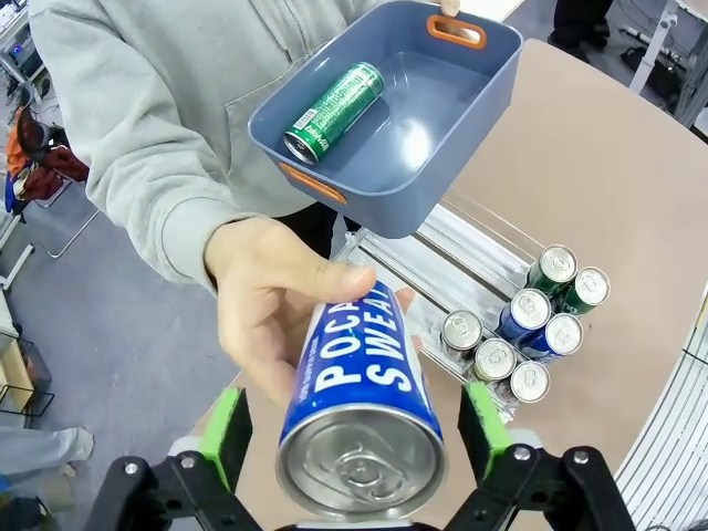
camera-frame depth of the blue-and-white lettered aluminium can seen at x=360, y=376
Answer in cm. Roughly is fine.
roughly 12 cm

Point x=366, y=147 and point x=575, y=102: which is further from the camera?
point x=575, y=102

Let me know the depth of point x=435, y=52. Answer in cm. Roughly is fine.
roughly 47 cm

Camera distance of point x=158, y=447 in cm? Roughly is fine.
roughly 147 cm

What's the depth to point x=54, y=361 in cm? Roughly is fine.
roughly 169 cm

